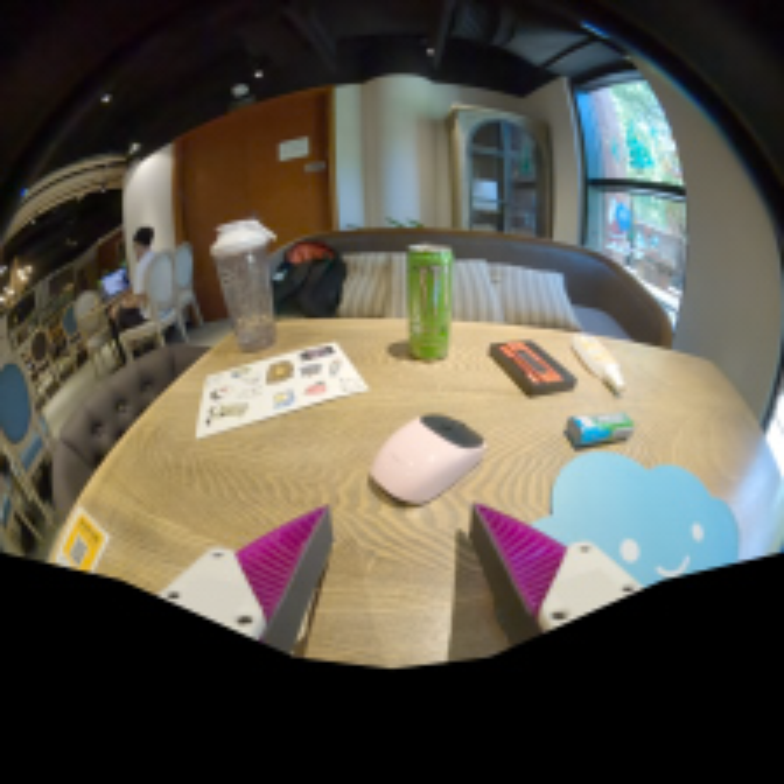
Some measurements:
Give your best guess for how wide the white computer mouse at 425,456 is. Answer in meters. 0.062 m
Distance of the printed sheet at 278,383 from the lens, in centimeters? 38.3 cm
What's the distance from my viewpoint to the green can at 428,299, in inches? 14.4 in
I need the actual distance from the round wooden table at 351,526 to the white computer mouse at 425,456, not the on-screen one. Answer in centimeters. 7.7 cm
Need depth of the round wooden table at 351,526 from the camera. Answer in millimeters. 210 mm
